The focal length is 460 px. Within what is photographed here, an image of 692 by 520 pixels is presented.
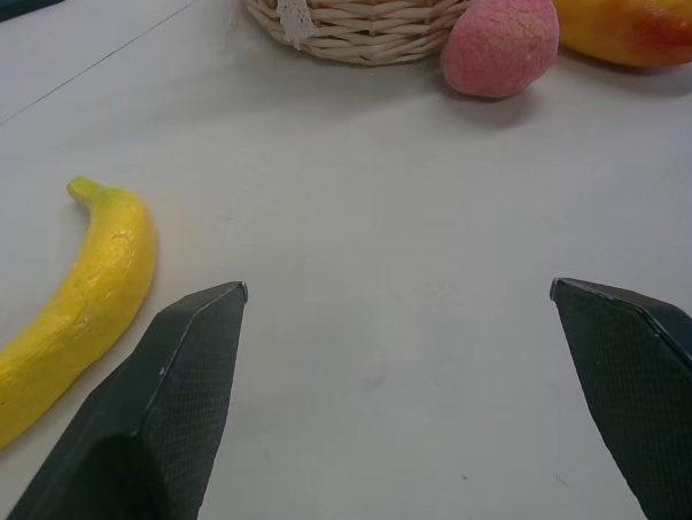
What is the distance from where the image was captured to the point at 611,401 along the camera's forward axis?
0.081 m

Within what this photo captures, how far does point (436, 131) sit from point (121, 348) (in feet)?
0.658

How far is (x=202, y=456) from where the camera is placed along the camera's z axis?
0.239 ft

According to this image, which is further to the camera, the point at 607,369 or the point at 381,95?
the point at 381,95

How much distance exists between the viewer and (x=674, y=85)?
0.282 metres

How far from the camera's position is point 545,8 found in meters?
0.244

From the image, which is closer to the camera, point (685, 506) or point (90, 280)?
point (685, 506)

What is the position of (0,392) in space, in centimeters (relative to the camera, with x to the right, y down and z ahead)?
(-12.3, 4.7, 15.9)

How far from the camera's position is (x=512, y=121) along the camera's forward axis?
26.8 centimetres

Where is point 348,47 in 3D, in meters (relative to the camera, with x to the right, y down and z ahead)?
(0.002, -0.140, 0.296)

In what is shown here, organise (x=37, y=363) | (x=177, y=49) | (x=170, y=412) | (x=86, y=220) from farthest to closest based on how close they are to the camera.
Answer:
(x=177, y=49) > (x=86, y=220) > (x=37, y=363) > (x=170, y=412)

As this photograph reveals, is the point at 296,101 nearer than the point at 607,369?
No

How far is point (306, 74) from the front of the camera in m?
0.301

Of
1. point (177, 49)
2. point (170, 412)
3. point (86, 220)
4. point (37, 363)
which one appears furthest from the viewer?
point (177, 49)

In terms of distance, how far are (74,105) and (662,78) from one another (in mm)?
383

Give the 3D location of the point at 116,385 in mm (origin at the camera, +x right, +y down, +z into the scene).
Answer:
(-31, 17, 61)

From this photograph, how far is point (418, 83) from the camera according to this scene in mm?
291

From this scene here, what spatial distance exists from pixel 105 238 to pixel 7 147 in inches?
5.48

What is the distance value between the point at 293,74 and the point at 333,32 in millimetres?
37

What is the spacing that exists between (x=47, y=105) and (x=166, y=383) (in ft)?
1.032

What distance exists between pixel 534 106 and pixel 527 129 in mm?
22

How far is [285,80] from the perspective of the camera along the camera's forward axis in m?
0.297

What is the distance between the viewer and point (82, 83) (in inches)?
12.20
